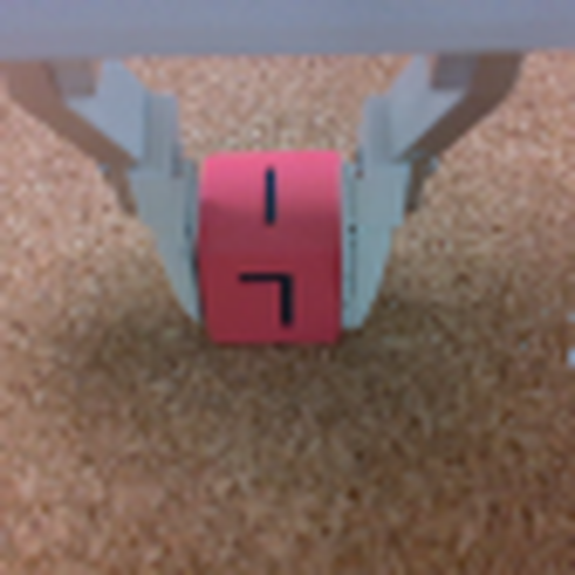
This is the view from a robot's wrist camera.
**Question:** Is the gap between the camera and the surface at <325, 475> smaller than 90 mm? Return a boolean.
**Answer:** False

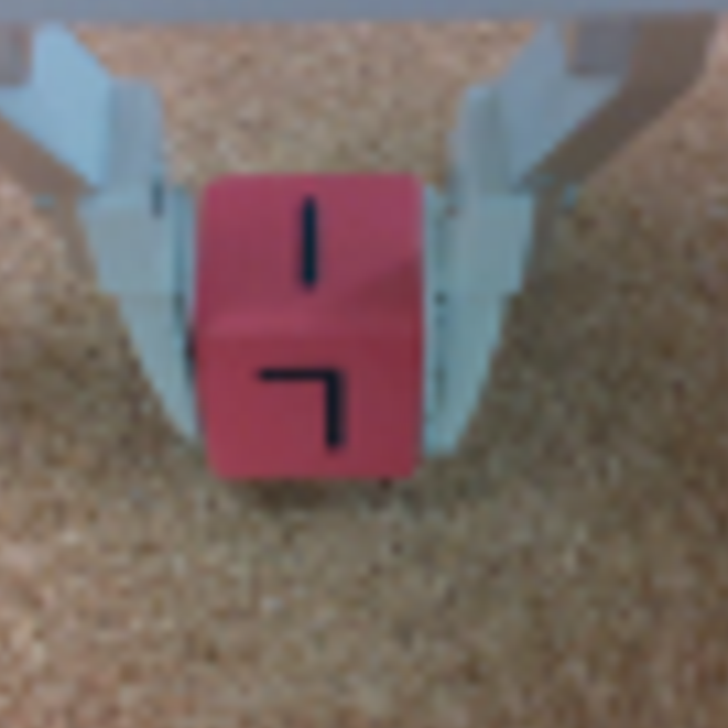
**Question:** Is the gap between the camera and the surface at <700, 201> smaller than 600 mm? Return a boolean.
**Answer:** True

